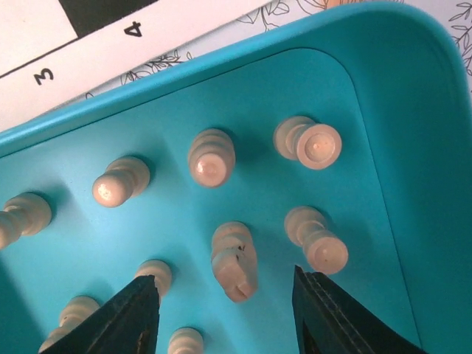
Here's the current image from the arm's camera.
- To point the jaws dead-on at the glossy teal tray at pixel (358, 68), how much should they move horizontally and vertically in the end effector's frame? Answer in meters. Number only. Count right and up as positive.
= [+0.043, +0.060]
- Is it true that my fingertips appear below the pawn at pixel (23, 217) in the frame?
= yes
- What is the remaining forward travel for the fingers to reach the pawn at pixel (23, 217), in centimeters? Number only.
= 2.1
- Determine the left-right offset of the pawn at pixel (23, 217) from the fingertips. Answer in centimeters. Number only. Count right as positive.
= -7.4
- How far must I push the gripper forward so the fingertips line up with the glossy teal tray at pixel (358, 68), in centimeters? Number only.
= 4.7
